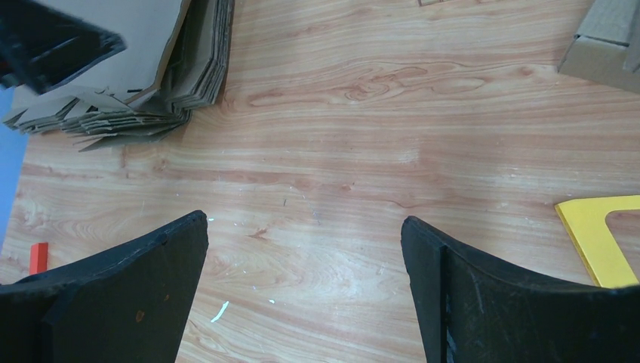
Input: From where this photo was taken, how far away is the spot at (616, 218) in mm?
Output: 225
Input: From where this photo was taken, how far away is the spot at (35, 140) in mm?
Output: 628
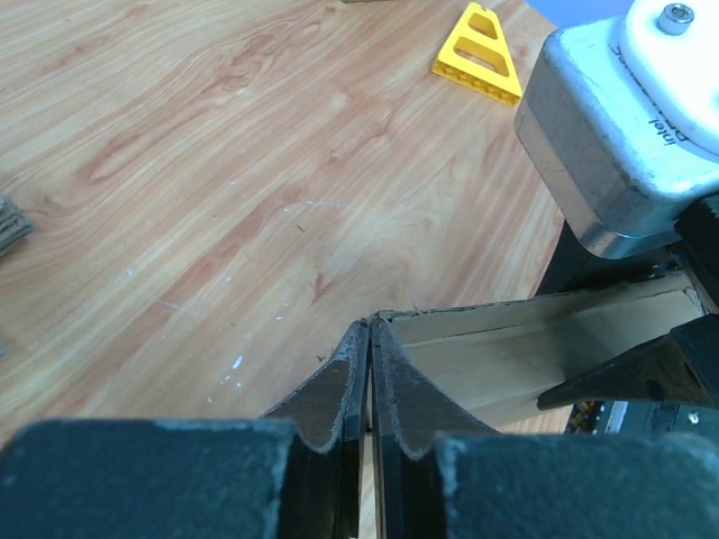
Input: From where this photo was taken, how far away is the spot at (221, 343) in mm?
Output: 291
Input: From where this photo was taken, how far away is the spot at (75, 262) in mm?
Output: 283
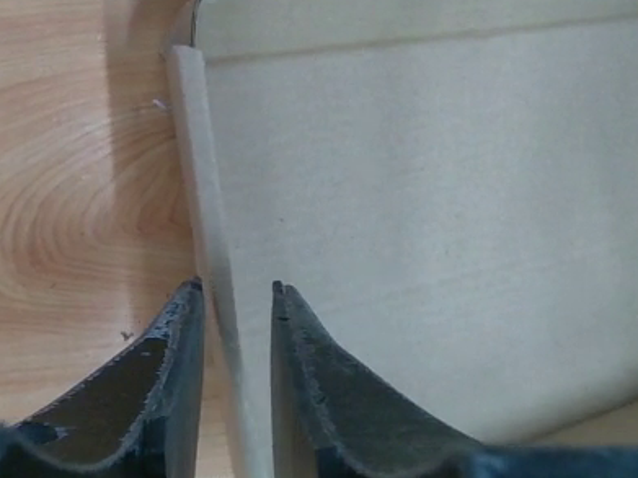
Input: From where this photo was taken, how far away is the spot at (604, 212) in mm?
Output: 242
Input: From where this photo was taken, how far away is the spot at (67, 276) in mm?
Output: 171
